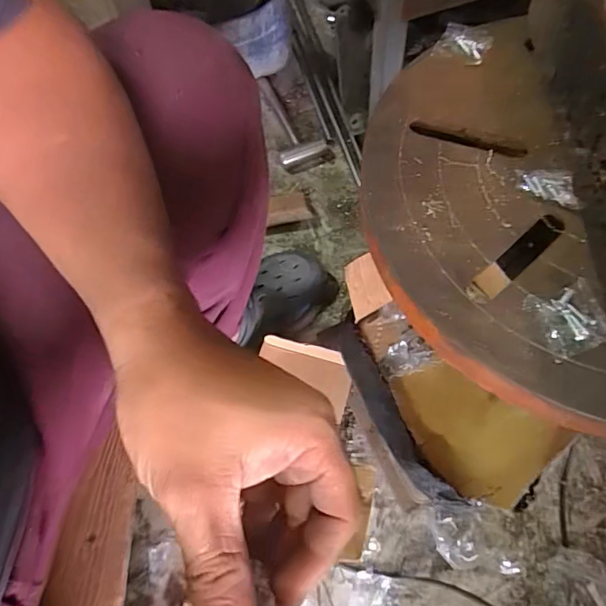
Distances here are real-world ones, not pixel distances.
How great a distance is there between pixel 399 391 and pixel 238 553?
47.0 centimetres

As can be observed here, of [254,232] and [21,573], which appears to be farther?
[254,232]

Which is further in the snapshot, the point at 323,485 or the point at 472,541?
the point at 472,541

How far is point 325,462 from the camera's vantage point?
23.1 centimetres

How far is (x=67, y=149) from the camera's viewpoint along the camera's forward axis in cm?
26.7

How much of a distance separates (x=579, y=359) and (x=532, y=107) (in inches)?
6.87

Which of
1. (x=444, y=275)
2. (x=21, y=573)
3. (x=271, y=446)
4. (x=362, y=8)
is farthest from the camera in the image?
(x=362, y=8)

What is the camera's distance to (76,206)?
0.264 metres

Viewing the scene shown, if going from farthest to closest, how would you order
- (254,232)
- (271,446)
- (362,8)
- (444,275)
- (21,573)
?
(362,8) → (254,232) → (21,573) → (444,275) → (271,446)

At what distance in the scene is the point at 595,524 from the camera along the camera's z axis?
0.675 meters

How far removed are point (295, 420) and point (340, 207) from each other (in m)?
0.742

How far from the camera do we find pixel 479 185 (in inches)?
11.30

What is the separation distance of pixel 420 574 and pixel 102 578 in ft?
1.306

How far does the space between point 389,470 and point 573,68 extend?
1.860 feet

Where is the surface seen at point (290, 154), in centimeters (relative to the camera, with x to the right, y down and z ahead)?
(-2.4, -29.9, 95.0)

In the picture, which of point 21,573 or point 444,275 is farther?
point 21,573

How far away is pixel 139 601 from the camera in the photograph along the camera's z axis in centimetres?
69.7

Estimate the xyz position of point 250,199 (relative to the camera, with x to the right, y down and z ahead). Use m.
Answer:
(-0.049, -0.100, 0.463)

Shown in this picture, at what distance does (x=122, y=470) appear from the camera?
53.5 centimetres

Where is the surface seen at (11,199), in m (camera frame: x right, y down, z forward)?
(-0.172, -0.062, 0.299)

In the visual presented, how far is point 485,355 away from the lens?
0.248 metres

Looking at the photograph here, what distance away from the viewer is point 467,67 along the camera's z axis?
1.064ft

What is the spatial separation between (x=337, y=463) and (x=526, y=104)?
10.24 inches
